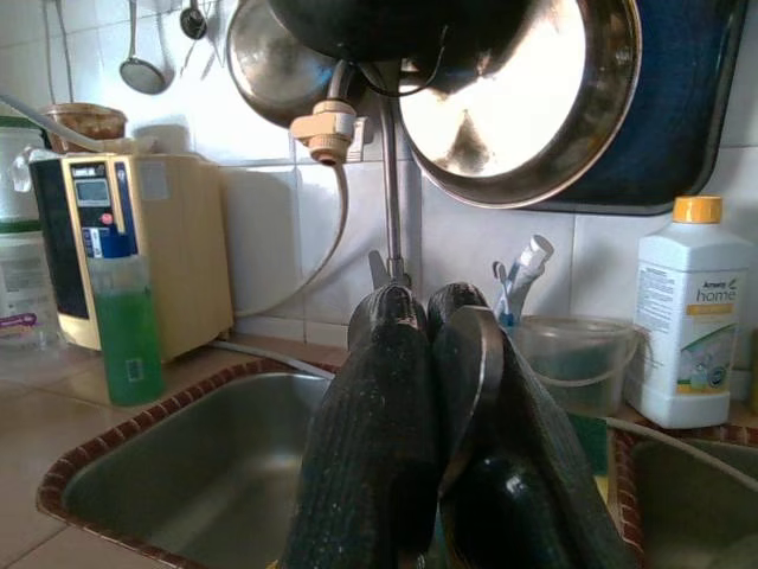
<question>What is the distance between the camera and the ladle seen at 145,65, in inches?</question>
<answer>29.2</answer>
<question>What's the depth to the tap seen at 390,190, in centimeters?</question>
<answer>60.7</answer>
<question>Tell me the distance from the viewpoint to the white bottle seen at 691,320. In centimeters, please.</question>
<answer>44.0</answer>
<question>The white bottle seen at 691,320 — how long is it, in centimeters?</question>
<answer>22.3</answer>
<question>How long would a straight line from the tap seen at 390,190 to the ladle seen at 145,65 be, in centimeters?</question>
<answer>45.7</answer>
